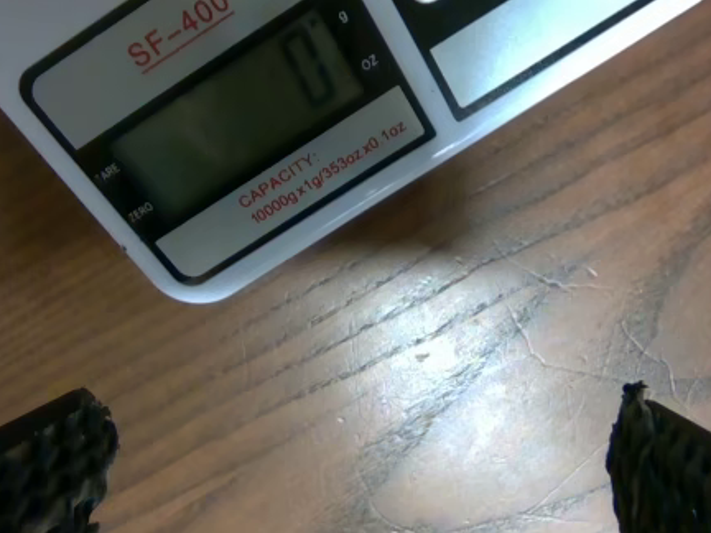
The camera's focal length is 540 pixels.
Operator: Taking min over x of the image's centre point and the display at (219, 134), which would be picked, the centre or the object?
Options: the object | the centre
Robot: the object
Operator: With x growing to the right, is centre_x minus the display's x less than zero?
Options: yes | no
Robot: no
